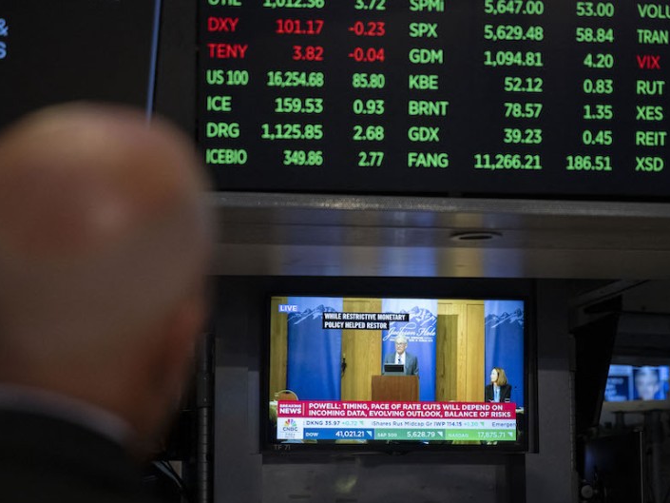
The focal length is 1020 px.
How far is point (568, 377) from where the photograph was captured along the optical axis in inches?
205

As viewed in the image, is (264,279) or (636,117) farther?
(264,279)

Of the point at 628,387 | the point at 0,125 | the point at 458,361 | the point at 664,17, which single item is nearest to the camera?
the point at 0,125

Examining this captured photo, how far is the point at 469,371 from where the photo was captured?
501 cm

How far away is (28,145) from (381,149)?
2.25 metres

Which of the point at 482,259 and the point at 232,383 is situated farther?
the point at 232,383

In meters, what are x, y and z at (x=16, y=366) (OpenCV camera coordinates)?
(-0.24, 0.09, 0.76)

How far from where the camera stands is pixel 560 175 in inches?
120

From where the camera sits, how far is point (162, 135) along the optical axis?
2.71 ft

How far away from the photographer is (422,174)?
301cm

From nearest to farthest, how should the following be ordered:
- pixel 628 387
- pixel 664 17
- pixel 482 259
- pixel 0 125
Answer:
pixel 0 125, pixel 664 17, pixel 482 259, pixel 628 387

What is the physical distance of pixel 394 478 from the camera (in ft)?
16.9

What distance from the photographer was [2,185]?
2.55 ft

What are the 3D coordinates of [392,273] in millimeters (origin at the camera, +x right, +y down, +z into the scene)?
(264, 101, 4721)

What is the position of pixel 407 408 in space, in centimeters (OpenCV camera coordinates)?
(35, 76, 495)

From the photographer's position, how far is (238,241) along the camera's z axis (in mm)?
3775

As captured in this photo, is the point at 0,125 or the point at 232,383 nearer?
the point at 0,125

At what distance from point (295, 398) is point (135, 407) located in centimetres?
418

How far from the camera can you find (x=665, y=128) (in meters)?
3.07

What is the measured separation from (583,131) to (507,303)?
216cm

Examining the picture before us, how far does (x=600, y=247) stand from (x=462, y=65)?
117 cm

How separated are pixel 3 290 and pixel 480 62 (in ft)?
7.88

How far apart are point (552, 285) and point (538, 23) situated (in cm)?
249
